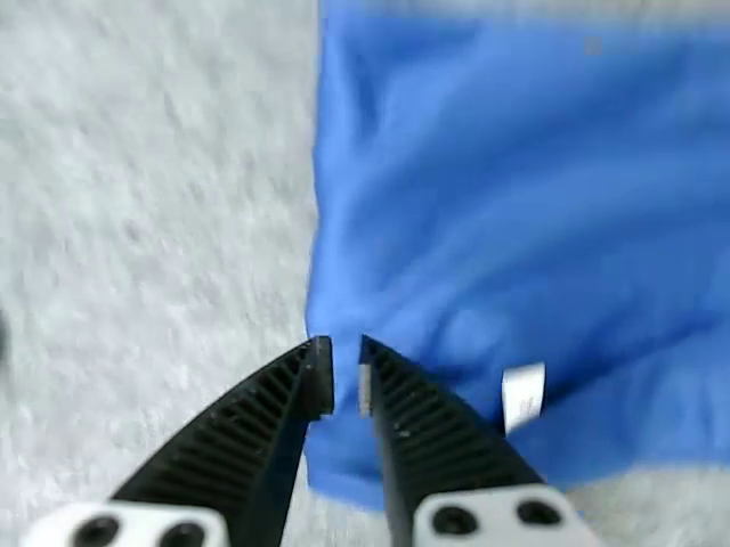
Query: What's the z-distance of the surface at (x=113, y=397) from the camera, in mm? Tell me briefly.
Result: From the viewpoint of this photo, the surface at (x=113, y=397) is 193 millimetres away.
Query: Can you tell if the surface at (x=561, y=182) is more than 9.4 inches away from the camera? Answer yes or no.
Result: No
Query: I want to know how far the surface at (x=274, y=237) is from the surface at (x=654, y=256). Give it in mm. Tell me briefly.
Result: The surface at (x=274, y=237) and the surface at (x=654, y=256) are 122 millimetres apart.
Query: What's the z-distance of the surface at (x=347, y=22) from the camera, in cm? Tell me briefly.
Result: In camera coordinates, the surface at (x=347, y=22) has a depth of 14.5 centimetres.
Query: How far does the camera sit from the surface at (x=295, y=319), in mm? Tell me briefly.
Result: The camera sees the surface at (x=295, y=319) at a depth of 184 millimetres.
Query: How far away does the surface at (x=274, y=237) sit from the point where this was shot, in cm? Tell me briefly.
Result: The surface at (x=274, y=237) has a depth from the camera of 17.5 centimetres.
